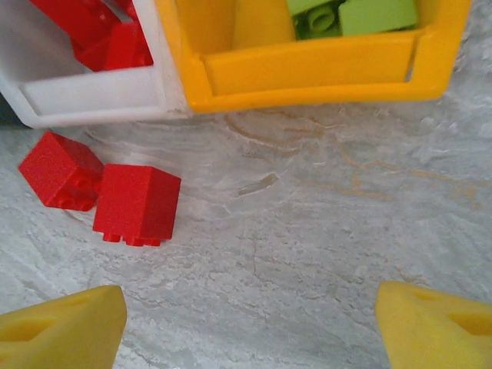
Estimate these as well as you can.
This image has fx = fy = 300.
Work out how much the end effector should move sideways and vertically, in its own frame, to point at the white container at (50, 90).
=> 4.6 inches left, then 1.9 inches up
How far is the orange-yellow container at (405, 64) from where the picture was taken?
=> about 4.8 inches
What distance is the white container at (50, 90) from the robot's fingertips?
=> about 6.6 inches
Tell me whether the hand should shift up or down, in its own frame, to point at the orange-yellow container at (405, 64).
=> up
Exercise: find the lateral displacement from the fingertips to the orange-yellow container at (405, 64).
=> 2.5 inches right
